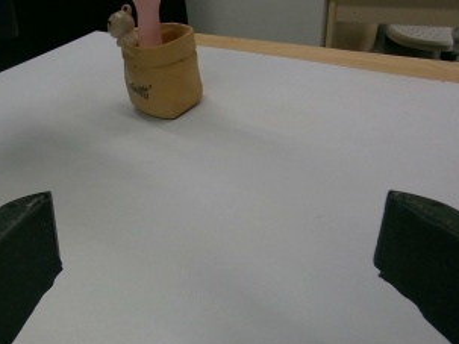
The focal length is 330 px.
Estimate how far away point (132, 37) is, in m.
0.320
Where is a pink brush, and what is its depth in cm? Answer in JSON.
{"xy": [149, 29], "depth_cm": 31.5}
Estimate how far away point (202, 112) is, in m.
0.348
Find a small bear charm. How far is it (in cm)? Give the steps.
Location: (123, 32)
Edge pixels: (108, 30), (133, 24)
Size in pixels = √((133 − 108)² + (30 − 24)²) = 26 px
Real size ≈ 2.5 cm
Depth = focal length × real size ÷ size in pixels = 330 × 2.5 ÷ 26 = 31.7 cm
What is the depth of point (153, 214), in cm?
24.4
